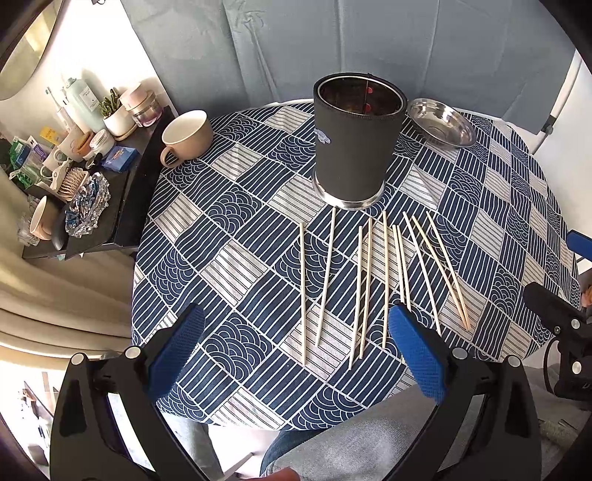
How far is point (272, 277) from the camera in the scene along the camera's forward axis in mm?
298

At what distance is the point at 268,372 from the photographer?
0.811 feet

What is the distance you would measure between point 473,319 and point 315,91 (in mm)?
368

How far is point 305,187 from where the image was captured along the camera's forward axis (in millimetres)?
352

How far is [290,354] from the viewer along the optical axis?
0.26m

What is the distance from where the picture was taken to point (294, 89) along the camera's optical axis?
41.7 centimetres

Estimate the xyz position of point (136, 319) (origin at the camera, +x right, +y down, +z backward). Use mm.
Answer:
(-253, 125, -283)

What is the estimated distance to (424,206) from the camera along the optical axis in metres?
0.32

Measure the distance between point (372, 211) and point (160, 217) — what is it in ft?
1.18

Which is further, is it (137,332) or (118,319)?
(118,319)

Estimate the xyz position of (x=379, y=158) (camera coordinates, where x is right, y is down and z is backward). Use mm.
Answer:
(100, -96, -244)

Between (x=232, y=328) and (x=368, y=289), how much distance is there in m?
0.18

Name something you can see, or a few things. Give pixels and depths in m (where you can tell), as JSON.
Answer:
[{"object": "tall black utensil holder", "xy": [353, 142], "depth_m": 0.220}, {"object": "steel dish", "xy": [442, 127], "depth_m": 0.386}, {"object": "dark side shelf", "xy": [122, 207], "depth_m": 0.300}, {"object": "beige mug", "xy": [187, 136]}]

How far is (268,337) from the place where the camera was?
266mm

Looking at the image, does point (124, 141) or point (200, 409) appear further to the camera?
point (124, 141)

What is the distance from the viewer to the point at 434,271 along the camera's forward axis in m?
0.28

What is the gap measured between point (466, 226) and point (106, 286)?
1.23 metres

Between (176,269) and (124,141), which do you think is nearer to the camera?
(176,269)
